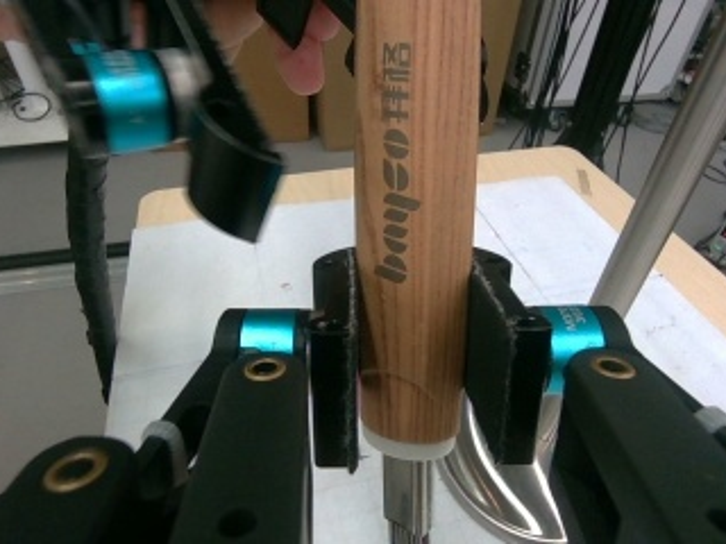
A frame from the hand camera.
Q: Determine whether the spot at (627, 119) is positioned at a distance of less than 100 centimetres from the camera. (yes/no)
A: no
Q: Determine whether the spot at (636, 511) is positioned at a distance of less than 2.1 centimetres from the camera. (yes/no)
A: no
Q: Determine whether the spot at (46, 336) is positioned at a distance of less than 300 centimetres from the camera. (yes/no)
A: yes
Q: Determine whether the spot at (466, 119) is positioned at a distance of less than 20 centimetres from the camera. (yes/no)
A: yes
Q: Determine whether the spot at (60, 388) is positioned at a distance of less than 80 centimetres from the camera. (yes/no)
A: no
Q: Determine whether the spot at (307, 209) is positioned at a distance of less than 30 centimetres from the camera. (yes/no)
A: no
